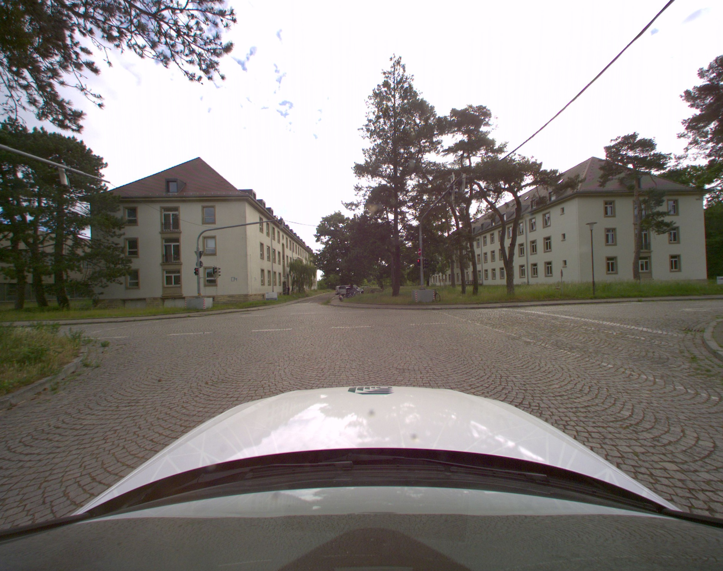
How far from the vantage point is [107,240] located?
2513 cm

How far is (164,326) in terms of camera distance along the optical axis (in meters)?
12.3

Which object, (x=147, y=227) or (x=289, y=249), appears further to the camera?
(x=289, y=249)

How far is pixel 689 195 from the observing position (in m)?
34.2

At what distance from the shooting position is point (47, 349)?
19.0 ft

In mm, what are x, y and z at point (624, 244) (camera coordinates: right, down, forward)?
(31950, -4793, 33555)

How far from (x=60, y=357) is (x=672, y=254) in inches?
2101

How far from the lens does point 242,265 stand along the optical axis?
3070 cm

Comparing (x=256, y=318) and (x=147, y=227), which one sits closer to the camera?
(x=256, y=318)

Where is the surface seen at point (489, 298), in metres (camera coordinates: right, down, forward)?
(9.02, 1.03, 19.79)

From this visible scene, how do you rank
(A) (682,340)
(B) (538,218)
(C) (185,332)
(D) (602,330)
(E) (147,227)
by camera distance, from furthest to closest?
(B) (538,218)
(E) (147,227)
(C) (185,332)
(D) (602,330)
(A) (682,340)

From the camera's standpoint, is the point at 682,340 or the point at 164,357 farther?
the point at 682,340

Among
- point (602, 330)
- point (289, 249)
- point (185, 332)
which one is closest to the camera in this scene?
point (602, 330)

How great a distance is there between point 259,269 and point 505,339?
32.8m

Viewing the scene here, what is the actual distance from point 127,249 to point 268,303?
1752cm

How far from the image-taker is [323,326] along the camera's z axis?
1042 cm

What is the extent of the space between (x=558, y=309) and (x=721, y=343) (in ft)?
27.5

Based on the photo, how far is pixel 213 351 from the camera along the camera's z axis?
6.82 m

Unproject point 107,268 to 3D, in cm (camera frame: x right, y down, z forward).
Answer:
(-2457, -146, 2567)

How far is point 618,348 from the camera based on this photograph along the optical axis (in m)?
6.24

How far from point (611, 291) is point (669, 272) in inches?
957

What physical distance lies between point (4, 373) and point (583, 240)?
44.1 meters

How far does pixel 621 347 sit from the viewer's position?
6271 millimetres
